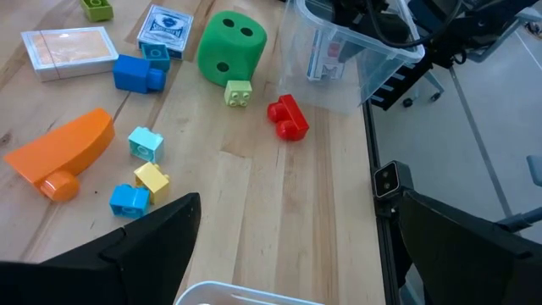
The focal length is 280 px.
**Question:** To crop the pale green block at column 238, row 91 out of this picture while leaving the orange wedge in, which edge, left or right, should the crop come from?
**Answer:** Right

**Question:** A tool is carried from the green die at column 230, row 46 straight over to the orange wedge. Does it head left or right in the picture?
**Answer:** Left

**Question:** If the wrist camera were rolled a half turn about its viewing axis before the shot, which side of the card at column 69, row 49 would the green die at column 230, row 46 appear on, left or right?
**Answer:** Left

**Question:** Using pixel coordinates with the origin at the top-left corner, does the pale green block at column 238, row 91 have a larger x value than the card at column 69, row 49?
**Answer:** Yes

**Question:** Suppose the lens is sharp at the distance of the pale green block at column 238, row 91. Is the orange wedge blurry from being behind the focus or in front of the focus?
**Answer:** In front of the focus

